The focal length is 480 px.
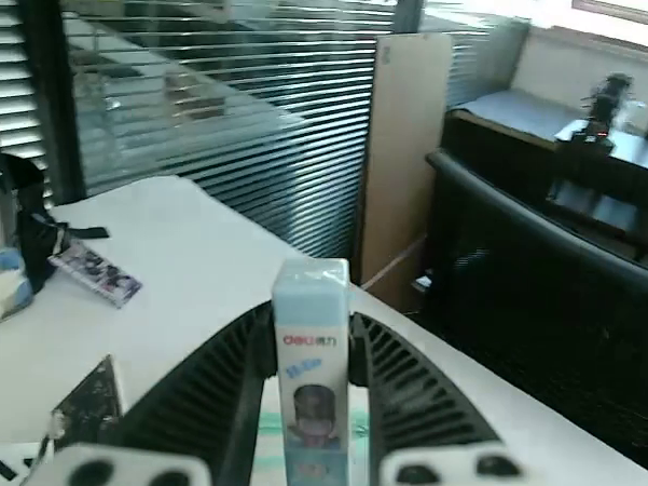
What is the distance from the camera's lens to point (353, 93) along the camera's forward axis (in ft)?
3.881

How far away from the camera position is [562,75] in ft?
5.422

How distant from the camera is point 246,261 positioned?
66.3 centimetres

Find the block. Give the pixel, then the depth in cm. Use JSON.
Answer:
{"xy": [313, 391], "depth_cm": 13.4}

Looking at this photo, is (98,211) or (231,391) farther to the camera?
(98,211)

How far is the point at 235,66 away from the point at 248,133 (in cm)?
14.2

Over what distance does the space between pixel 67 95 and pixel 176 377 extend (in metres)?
0.707

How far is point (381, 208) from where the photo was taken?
130.9cm

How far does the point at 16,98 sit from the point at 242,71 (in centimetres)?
39.3

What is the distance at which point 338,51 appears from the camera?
3.549ft

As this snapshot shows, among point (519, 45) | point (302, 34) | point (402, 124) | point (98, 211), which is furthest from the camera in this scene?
point (519, 45)

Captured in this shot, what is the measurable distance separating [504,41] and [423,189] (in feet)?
1.820

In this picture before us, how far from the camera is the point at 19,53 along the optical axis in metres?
0.632

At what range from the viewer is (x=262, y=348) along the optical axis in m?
0.123

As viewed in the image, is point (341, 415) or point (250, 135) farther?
point (250, 135)

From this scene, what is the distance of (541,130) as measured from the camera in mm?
1396

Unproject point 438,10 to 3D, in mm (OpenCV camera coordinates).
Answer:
(282, -574, 1197)

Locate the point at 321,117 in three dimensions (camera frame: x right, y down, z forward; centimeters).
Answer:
(-0.5, -29.6, 114.4)
